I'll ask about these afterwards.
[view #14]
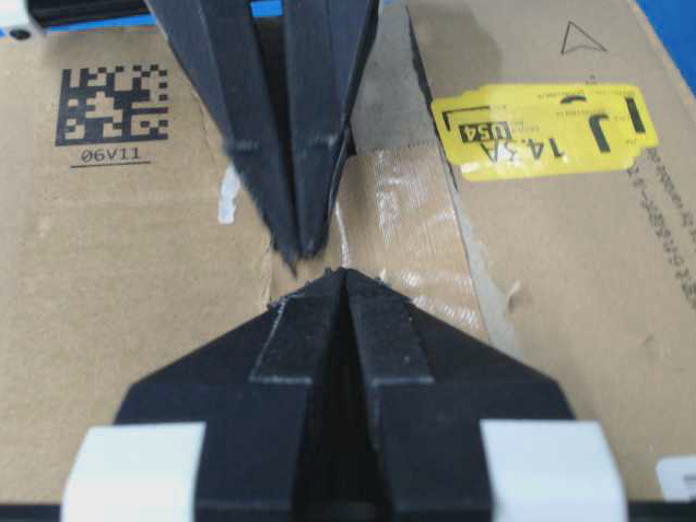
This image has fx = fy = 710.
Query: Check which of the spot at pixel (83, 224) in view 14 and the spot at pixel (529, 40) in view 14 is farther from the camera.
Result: The spot at pixel (529, 40) in view 14
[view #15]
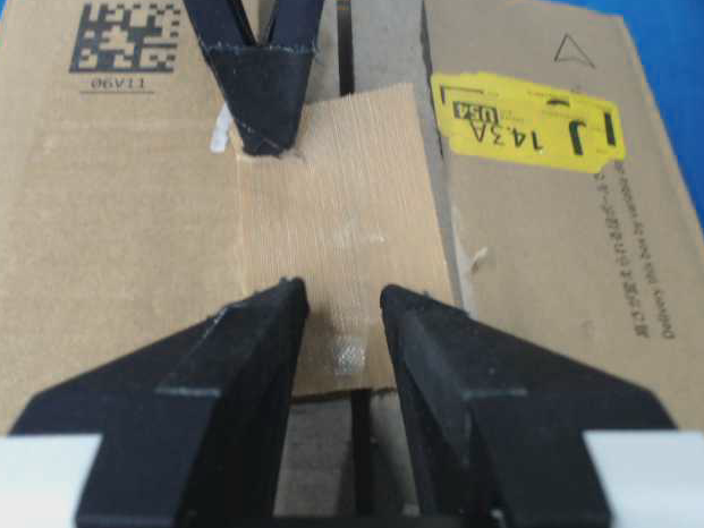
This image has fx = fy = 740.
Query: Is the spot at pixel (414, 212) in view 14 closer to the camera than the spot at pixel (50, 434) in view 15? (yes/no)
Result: No
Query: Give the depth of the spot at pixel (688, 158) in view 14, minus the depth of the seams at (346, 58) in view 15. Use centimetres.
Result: -3.2 centimeters
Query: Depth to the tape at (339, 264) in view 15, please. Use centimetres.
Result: 18.4 centimeters
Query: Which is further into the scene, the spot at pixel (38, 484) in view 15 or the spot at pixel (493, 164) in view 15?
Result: The spot at pixel (493, 164) in view 15
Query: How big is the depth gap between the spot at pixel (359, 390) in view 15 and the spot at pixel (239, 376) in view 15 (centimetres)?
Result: 6.8 centimeters
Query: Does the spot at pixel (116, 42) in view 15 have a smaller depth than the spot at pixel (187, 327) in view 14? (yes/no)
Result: No
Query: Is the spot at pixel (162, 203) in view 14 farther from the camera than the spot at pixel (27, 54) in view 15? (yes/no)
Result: No
